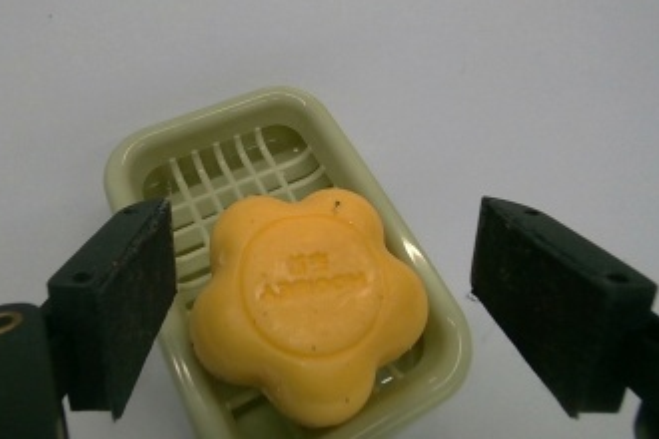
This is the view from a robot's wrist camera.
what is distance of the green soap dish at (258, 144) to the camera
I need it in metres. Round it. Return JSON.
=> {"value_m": 0.18}
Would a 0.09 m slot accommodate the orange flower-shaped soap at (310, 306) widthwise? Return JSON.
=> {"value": true}
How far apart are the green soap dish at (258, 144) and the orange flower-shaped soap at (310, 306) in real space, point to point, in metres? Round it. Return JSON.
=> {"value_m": 0.08}
